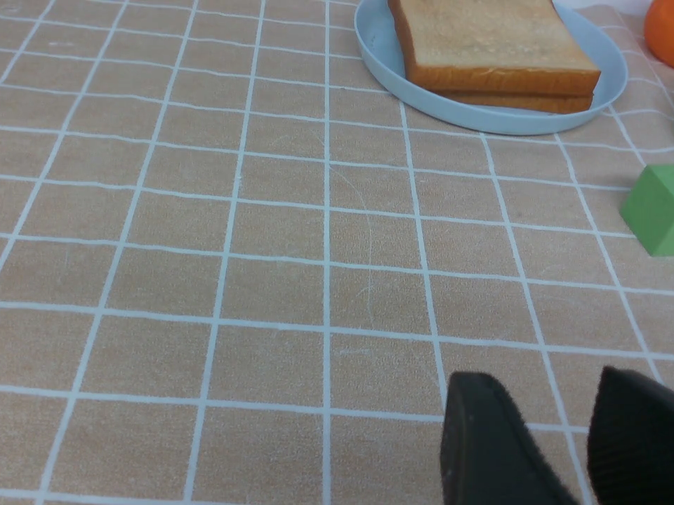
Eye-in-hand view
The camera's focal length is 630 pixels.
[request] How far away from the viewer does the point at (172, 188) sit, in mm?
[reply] About 316 millimeters
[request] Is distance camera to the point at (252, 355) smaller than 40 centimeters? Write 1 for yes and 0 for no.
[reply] 1
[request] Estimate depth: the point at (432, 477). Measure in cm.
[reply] About 23.2 centimeters
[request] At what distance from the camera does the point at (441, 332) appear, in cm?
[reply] About 28.0 centimeters
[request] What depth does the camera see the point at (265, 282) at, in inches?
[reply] About 11.1 inches
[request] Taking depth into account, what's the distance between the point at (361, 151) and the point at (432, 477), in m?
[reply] About 0.193 meters
